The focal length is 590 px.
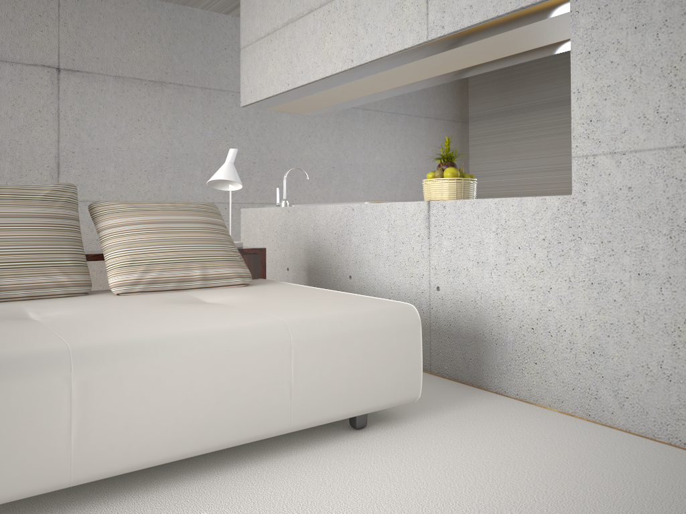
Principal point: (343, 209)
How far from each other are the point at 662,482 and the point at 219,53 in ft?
18.5

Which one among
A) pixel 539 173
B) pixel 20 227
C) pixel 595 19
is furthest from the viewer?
pixel 539 173

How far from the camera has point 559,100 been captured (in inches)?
293

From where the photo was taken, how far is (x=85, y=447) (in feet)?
5.95

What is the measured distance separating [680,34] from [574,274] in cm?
109

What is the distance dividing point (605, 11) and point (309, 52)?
2.44 meters

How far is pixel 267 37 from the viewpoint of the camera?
5126 mm

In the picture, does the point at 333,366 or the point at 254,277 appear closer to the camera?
the point at 333,366

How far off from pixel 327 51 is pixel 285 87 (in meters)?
0.63

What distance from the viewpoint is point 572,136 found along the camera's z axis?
2.73 m

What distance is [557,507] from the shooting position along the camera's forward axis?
1.85 metres

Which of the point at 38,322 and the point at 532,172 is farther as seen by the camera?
the point at 532,172

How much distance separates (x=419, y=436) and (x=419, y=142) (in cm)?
596

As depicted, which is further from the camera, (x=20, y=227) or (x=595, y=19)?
(x=20, y=227)

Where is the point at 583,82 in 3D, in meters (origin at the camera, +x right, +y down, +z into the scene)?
(1.09, -0.58, 2.69)

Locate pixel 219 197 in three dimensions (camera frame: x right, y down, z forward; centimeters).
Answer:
(-133, -13, 636)

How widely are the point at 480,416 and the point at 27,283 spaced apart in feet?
7.33

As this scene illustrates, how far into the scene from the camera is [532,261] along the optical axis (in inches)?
114

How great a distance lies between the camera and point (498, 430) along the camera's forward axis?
99.4 inches

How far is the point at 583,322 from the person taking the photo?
106 inches

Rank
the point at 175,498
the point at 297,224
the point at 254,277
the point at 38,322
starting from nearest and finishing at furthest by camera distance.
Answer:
the point at 175,498
the point at 38,322
the point at 254,277
the point at 297,224

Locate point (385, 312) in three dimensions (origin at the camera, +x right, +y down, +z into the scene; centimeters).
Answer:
(18, 44, 256)

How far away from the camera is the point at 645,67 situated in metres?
2.46
